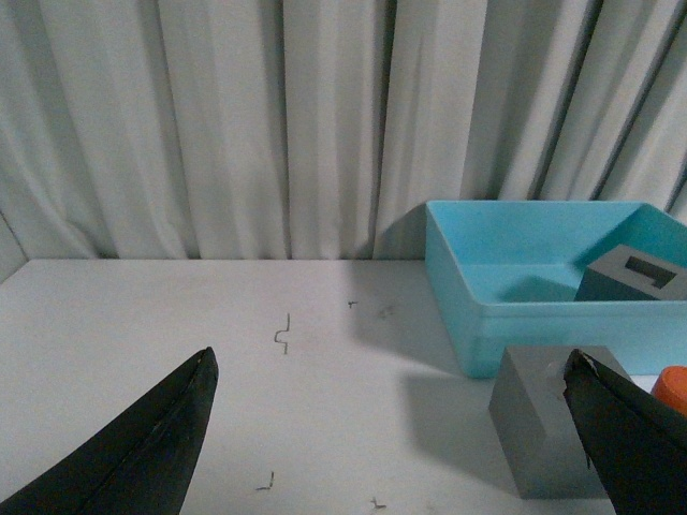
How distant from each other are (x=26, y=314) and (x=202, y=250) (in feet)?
0.735

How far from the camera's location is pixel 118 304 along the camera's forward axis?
0.538 m

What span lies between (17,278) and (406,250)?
21.36 inches

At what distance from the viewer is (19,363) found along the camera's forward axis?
17.84 inches

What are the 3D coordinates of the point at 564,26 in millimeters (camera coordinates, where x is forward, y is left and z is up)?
(471, -245, 264)

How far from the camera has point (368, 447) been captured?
371mm

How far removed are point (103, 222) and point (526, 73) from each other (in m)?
0.585

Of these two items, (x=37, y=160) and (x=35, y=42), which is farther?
(x=37, y=160)

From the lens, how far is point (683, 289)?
443 mm

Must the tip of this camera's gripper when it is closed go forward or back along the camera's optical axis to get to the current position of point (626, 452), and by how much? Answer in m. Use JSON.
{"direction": "back", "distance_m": 0.021}

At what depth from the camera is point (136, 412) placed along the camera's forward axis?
7.6cm

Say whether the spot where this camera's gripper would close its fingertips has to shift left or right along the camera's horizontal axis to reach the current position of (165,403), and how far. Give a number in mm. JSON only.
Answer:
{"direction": "left", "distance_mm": 42}

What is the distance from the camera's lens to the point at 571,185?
57.2cm

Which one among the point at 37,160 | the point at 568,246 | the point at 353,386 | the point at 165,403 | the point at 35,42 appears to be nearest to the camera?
the point at 165,403

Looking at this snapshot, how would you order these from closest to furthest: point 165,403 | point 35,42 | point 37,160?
point 165,403 < point 35,42 < point 37,160

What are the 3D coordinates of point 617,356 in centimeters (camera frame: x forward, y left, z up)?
(42.6, -27.5, -9.3)

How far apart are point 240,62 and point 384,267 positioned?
323 mm

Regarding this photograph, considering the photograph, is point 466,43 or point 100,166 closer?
point 466,43

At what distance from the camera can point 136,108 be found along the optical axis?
0.498 m

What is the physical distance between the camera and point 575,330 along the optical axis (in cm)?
40.1

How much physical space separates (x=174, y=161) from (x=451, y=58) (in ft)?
1.175

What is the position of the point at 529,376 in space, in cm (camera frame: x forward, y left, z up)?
(33.7, -14.7, -8.9)

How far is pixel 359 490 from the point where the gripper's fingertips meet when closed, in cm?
28.5

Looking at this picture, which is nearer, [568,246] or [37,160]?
[37,160]

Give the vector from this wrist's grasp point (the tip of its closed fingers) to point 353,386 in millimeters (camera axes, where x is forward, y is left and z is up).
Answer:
(329, -2, -102)

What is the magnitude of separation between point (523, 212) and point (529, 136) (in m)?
0.102

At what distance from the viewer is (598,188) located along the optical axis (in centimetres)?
59.3
